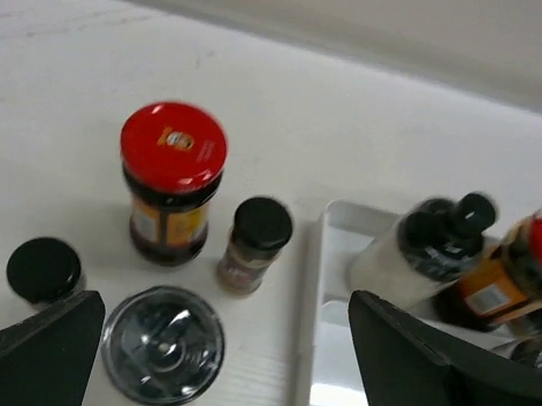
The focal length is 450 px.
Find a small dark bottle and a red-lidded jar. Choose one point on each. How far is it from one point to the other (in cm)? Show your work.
Small dark bottle: pixel (44, 267), depth: about 25.8 cm
Red-lidded jar: pixel (172, 142), depth: about 27.4 cm
Gap across the image: about 10.4 cm
Depth gap = 27.4 - 25.8 = 1.6 cm
Distance = sqrt(gap across the image^2 + depth gap^2) = sqrt(10.4^2 + 1.6^2) = 10.5 cm
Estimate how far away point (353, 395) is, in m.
0.361
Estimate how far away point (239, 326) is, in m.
0.373
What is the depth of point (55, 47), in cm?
46.2
